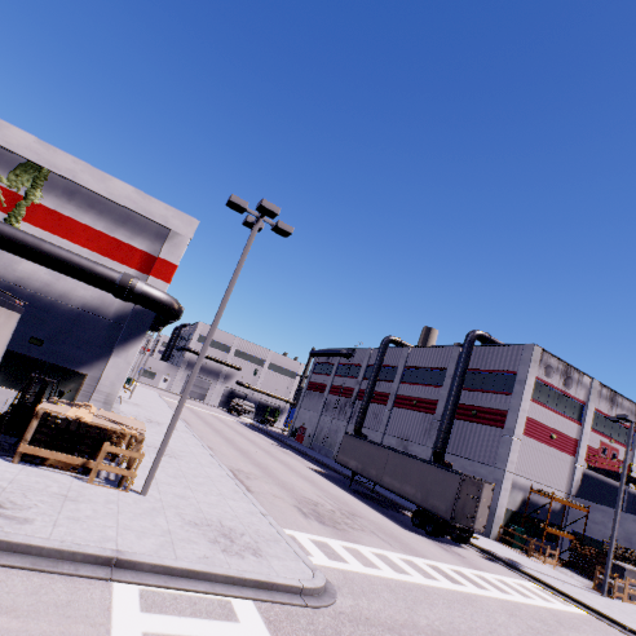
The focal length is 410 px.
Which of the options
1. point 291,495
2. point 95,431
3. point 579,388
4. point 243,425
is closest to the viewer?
point 95,431

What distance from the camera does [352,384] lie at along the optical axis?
54.5 meters

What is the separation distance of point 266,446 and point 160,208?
29.0 metres

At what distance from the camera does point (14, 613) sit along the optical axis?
20.2 ft

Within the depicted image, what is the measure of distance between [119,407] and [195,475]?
17.6 m

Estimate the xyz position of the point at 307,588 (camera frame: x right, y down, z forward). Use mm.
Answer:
(-241, 6548, 9795)

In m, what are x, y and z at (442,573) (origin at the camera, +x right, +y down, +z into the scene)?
(5.08, 10.38, 16.21)

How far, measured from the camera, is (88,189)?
19.0 m

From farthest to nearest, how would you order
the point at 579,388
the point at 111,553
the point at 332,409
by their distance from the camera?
the point at 332,409 → the point at 579,388 → the point at 111,553

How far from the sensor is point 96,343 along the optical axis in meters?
18.7

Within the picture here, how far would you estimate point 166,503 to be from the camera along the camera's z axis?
12.6 meters

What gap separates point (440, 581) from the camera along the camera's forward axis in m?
15.0

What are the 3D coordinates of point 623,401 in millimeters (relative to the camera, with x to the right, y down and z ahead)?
(28265, 7799, 36594)

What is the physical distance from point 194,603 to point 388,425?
3797 centimetres

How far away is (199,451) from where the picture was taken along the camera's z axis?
78.0 feet

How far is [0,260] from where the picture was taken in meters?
17.5

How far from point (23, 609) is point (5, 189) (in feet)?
56.4

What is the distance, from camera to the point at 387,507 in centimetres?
2885

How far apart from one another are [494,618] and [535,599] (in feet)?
20.1

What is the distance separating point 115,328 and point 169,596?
13.6 metres

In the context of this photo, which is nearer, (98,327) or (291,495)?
(98,327)

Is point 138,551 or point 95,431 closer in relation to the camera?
point 138,551

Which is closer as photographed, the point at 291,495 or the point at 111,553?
the point at 111,553
